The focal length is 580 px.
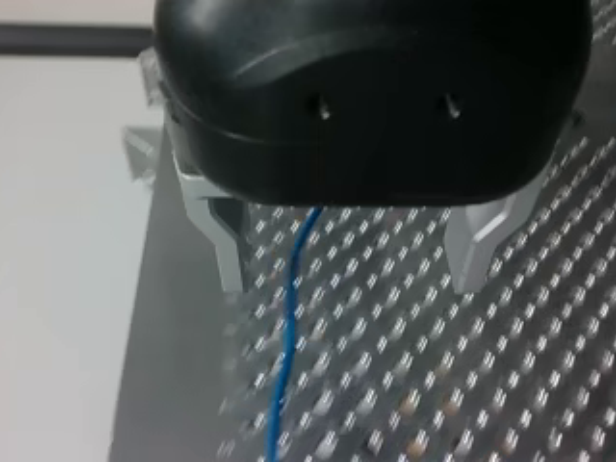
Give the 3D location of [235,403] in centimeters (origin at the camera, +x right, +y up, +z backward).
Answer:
(-3.3, -7.8, -26.3)

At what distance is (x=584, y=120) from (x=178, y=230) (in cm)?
29.4

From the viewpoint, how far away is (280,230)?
33.6 cm

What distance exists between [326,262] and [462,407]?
0.338ft

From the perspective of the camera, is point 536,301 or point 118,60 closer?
point 536,301

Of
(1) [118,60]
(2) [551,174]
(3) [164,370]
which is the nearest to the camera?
(3) [164,370]

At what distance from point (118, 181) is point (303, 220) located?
13.0 centimetres

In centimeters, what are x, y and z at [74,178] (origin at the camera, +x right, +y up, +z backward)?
(-15.2, 3.4, -38.3)

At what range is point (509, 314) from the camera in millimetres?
303

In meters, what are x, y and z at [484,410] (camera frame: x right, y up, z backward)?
(0.081, -0.082, -0.266)

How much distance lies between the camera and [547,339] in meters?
0.294

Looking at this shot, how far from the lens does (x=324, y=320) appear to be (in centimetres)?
29.5

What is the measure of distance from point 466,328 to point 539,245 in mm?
79

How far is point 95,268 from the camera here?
0.328m

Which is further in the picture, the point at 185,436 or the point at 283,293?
the point at 283,293

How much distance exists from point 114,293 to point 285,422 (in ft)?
0.404

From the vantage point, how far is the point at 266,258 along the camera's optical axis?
1.052ft

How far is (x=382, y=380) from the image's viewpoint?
274mm

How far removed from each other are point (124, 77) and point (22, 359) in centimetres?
25.6

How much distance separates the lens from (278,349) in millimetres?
283

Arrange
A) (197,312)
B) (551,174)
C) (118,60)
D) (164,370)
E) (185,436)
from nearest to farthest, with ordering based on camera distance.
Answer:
(185,436) < (164,370) < (197,312) < (551,174) < (118,60)

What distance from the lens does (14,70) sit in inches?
18.51

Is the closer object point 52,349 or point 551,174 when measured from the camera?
point 52,349
